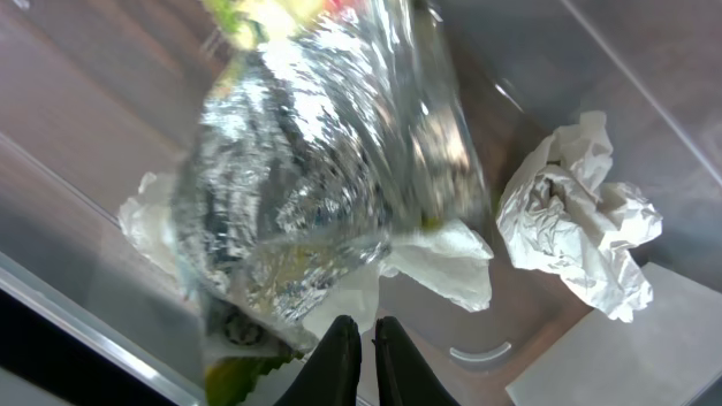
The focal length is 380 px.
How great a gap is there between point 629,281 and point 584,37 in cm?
10.5

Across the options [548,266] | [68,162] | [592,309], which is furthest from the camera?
[592,309]

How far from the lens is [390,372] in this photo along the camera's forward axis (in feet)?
0.219

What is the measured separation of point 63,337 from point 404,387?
0.182 metres

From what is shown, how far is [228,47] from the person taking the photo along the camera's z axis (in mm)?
154

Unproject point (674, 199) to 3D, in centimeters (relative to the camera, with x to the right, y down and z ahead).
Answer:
(15.3, -0.2, 18.0)

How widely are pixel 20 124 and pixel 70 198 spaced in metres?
0.035

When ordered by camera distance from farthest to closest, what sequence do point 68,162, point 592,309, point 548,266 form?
point 592,309 → point 68,162 → point 548,266

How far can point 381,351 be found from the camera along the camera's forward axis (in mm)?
76

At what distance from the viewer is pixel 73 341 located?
0.559 ft

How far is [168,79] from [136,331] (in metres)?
0.116

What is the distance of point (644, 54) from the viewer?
165mm

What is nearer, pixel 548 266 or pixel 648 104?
pixel 548 266

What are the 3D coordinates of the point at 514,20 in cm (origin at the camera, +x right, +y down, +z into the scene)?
(6.6, -7.9, 15.9)

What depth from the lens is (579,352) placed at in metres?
0.172

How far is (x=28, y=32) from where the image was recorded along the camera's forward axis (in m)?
0.148

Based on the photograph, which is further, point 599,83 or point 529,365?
point 529,365

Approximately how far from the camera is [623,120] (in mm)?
171

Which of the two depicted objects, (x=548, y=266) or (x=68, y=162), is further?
(x=68, y=162)

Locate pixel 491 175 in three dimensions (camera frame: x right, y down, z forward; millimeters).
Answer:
(59, -13, 170)

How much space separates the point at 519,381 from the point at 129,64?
0.765 feet

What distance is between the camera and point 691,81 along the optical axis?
169 mm

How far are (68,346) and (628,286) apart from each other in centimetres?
24.1
